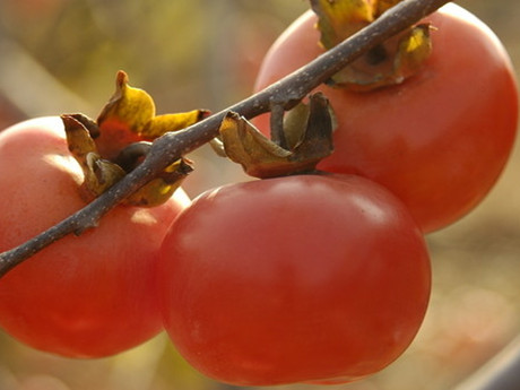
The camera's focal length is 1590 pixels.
(1) is the persimmon calyx at column 126, row 144 thinner than 2cm across
(yes/no)
Solution: No
(2) How wide must the gripper open to fit around the red persimmon at column 293, row 279?
Solution: ~6.8cm
